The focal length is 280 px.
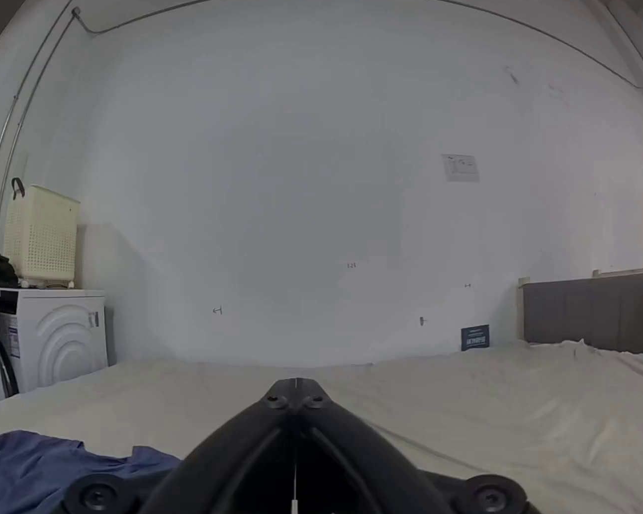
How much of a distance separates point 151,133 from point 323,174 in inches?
41.50

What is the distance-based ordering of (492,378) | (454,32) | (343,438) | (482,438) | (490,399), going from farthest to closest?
(454,32) → (492,378) → (490,399) → (482,438) → (343,438)

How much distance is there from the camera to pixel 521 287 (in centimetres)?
129.3

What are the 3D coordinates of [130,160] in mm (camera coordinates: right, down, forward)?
(-1106, -572, 1342)

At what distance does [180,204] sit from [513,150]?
6.580 feet

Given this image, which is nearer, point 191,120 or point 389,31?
point 191,120

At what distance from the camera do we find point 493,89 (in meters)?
1.537

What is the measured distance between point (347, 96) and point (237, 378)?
4.989 feet

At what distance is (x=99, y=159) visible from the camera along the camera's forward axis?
4.381 ft

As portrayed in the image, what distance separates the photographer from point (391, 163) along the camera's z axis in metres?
1.406

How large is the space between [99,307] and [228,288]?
26.26 inches

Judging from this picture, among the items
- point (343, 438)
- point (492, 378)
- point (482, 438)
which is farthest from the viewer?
point (492, 378)

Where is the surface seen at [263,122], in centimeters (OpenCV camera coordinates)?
(-30.1, -72.8, 139.6)

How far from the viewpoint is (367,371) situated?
1067 mm

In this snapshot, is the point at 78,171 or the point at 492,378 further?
the point at 78,171

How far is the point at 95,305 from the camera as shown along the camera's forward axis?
104.3 cm

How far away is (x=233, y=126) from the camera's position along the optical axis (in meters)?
1.386

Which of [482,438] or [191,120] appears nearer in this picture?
[482,438]

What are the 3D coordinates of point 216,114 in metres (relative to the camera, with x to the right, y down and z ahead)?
(-0.578, -0.809, 1.392)

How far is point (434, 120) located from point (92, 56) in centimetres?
271.9

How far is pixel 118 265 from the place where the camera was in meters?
1.269

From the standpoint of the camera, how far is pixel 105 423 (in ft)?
1.545

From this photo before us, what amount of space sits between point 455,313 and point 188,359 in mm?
1345
